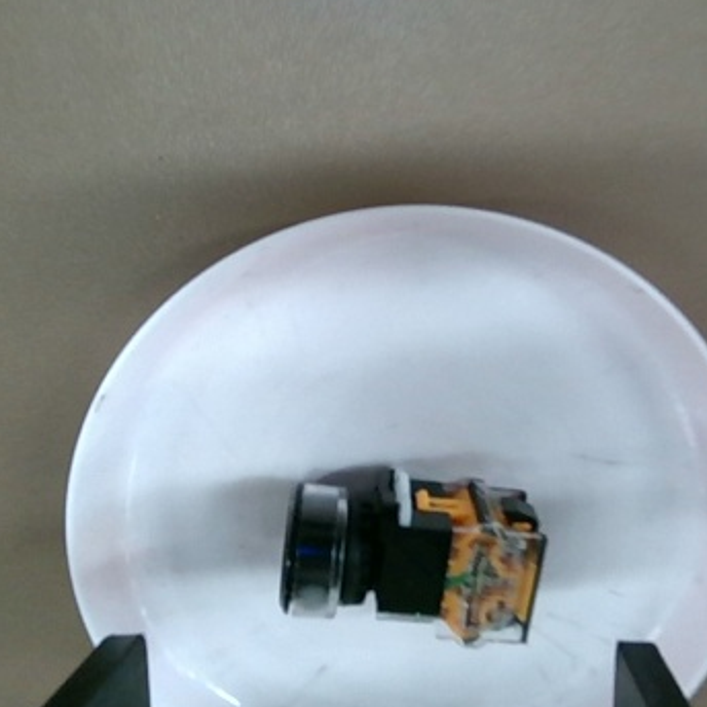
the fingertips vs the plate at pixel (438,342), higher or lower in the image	Lower
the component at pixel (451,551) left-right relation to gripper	Right
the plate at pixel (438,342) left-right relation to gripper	Right
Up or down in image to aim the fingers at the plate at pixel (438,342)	Up
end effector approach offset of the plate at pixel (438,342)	5.7 cm
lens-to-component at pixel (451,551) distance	20.2 cm
